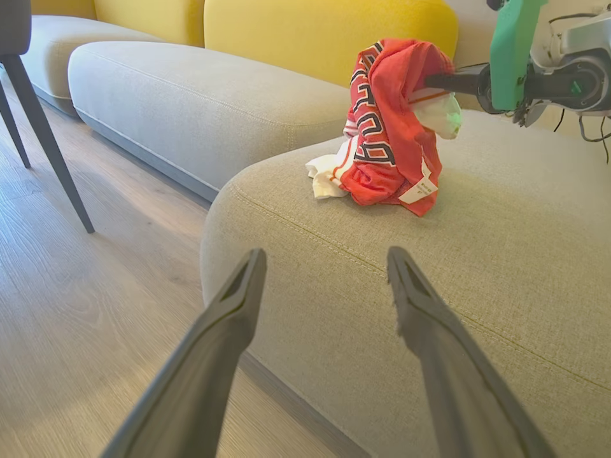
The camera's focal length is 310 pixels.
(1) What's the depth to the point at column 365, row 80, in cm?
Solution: Around 29.7 cm
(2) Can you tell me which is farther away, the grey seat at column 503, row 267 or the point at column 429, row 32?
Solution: The point at column 429, row 32
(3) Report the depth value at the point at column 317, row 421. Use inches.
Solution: Around 18.3 in
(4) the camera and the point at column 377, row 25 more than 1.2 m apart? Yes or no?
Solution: No
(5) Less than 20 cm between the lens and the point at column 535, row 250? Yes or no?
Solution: No
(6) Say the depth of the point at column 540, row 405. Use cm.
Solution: Around 22.0 cm
